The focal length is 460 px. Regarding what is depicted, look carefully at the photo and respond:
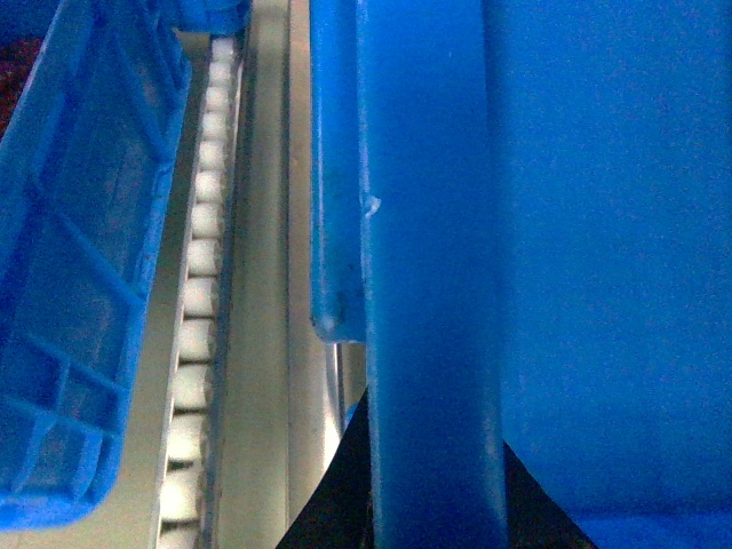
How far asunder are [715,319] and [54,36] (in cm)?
37.4

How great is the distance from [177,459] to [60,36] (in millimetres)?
261

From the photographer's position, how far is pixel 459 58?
6.3 cm

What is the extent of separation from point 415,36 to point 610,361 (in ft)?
0.66

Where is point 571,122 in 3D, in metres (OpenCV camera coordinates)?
(0.095, -0.080, 0.226)

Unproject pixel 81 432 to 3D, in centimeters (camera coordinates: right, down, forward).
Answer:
(-16.7, 8.4, 25.9)

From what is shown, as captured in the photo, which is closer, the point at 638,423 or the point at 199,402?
the point at 638,423

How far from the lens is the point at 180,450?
0.993 feet

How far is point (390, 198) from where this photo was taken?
61mm

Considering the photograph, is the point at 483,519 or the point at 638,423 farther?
the point at 638,423

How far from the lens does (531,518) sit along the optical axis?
0.06 metres

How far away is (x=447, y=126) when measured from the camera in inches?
2.43

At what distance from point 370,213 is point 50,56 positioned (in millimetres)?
272

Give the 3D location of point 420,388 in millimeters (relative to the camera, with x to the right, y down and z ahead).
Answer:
(6, 14, 60)

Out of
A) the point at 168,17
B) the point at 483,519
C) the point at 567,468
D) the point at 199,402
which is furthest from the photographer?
the point at 168,17

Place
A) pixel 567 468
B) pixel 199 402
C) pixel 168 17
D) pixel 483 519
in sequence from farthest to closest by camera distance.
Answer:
pixel 168 17 > pixel 199 402 > pixel 567 468 > pixel 483 519

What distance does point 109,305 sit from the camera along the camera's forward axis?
0.971 ft

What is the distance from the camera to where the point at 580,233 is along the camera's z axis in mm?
226

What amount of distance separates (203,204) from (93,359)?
16.8 cm

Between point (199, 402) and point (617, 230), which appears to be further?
point (199, 402)

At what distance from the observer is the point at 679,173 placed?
9.01 inches

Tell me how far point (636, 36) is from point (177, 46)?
0.38 meters

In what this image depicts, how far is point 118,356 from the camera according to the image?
0.30 m
